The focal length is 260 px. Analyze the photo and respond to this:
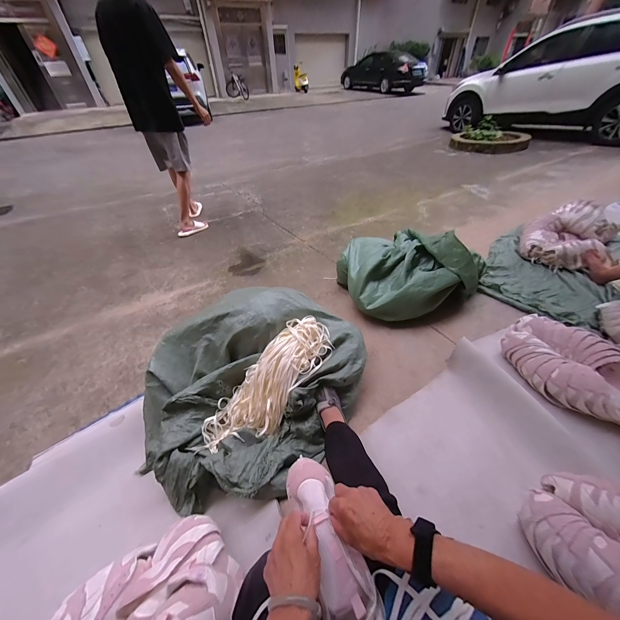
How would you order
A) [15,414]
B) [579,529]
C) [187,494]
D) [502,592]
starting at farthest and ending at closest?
[15,414], [187,494], [579,529], [502,592]

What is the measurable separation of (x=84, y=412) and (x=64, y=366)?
0.313 meters

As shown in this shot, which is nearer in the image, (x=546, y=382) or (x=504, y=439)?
(x=504, y=439)

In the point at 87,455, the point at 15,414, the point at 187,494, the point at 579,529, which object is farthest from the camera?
the point at 15,414

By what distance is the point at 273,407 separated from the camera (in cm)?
85.5

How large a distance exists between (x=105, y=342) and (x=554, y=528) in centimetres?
181.1

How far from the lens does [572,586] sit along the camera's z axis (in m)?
0.561

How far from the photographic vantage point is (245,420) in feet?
2.847

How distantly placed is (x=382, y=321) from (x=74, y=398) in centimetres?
141.5

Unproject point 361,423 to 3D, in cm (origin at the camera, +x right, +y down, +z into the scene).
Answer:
(18.6, 40.7, 93.2)

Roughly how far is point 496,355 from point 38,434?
6.116 ft

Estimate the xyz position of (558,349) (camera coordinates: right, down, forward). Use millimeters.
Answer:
(992, 158, 1044)

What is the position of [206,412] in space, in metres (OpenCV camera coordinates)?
(-0.349, 0.344, 0.877)

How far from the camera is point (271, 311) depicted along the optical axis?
3.025 feet

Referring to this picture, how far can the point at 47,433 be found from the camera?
101.1 centimetres

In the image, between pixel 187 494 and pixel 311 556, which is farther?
pixel 187 494

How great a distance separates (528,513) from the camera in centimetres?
65.4

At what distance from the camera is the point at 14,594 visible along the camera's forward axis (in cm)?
67.5

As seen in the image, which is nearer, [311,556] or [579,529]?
[311,556]

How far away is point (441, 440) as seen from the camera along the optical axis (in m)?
0.895

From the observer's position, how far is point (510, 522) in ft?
2.382

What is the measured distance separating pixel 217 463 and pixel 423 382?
0.795 m

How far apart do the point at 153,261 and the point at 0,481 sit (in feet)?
4.829
